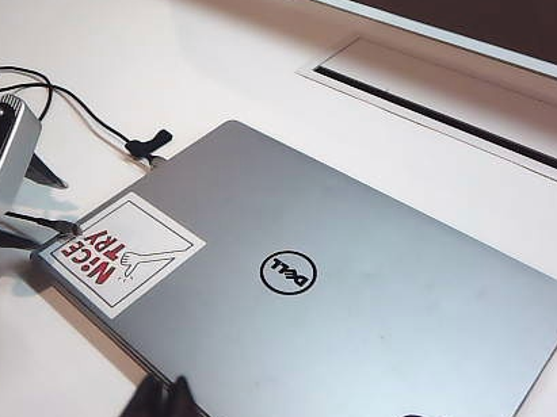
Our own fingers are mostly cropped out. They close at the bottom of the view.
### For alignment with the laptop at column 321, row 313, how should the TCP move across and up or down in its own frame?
68mm right; 218mm down.

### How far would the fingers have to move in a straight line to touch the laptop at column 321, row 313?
329mm.

